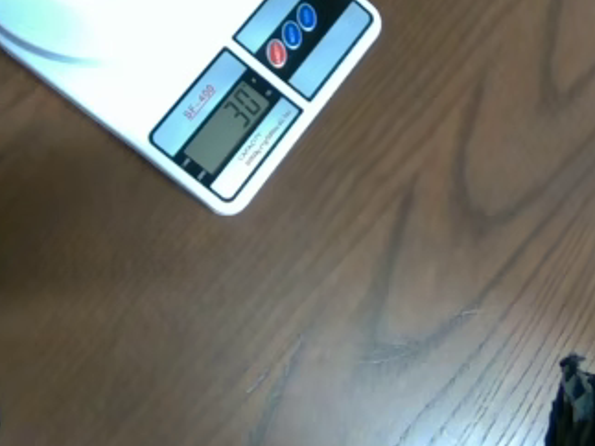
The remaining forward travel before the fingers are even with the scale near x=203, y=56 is 9.9 inches.
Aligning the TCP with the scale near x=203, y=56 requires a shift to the left.
